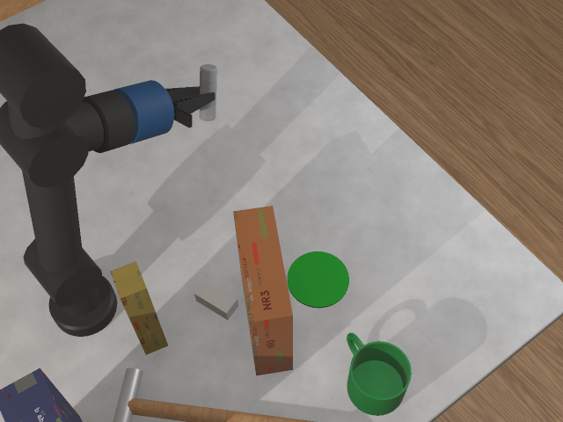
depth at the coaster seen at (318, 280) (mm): 1258
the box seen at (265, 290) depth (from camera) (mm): 1020
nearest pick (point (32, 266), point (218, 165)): point (32, 266)
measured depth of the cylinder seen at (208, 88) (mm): 1058
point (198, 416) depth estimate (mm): 1119
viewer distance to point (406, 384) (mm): 1086
